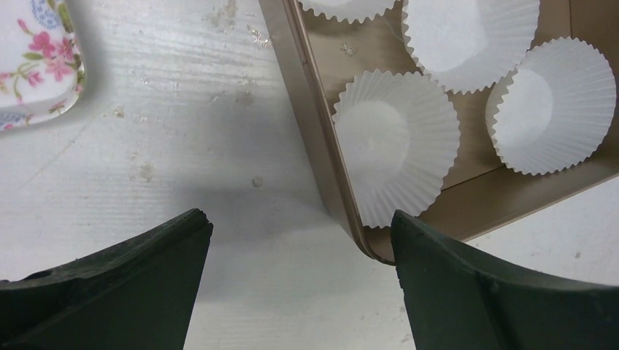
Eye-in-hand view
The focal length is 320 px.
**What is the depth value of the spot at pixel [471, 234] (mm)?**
around 150 mm

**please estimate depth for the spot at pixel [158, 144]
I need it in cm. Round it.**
around 16 cm

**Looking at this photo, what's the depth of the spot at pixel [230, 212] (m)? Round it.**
around 0.18 m

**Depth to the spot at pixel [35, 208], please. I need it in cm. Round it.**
around 16 cm

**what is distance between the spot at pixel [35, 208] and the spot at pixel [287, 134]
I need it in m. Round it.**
around 0.13 m

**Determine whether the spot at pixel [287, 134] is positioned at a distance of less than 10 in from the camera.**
yes

